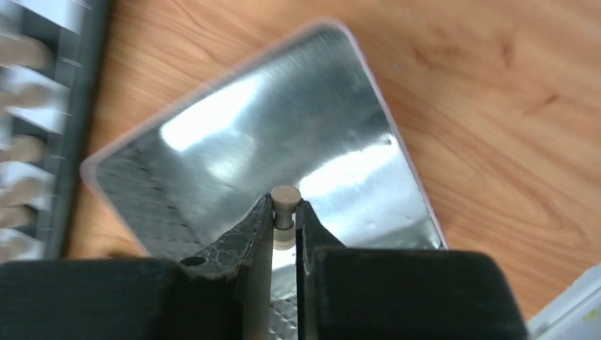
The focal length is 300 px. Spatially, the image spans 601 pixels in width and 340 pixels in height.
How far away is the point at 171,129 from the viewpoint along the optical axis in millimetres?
210

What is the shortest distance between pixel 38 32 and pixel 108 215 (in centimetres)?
14.0

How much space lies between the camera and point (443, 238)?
21.4 cm

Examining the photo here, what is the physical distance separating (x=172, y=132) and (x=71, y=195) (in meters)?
0.102

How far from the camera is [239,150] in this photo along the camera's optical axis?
20.9 cm

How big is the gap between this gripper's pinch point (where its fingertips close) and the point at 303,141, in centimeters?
6.3

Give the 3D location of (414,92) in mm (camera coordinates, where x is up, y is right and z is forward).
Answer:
(45, 69, 179)

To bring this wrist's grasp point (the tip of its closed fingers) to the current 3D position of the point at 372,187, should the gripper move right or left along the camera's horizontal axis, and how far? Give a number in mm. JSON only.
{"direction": "right", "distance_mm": 57}

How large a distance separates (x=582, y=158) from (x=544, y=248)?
6.7cm

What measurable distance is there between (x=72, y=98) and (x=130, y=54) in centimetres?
4.5

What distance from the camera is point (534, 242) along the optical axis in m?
0.206

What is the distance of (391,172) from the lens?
0.657 ft

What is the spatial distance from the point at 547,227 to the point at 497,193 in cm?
4.3

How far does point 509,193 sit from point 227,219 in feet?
0.641

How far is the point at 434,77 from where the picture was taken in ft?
0.571

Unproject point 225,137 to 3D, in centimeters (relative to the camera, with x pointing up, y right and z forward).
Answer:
(2.1, -4.9, 20.6)

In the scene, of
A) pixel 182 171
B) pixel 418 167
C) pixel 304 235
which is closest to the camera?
pixel 304 235

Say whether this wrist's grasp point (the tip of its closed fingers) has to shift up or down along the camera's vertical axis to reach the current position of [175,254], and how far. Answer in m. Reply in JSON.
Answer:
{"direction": "down", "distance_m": 0.050}

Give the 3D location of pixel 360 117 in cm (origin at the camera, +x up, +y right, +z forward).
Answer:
(3.2, 3.9, 18.9)

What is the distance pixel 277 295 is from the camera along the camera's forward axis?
24.3 centimetres

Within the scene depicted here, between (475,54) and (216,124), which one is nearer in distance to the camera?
(475,54)

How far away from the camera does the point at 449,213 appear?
0.206m

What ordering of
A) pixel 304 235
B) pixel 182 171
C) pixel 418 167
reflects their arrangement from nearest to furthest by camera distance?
pixel 304 235
pixel 418 167
pixel 182 171

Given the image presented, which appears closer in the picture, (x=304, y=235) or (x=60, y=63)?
(x=304, y=235)

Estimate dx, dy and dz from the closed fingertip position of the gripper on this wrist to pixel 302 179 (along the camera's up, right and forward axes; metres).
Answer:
(0.010, 0.010, 0.061)

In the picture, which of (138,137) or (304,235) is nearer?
(304,235)

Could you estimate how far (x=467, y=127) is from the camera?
0.598 ft
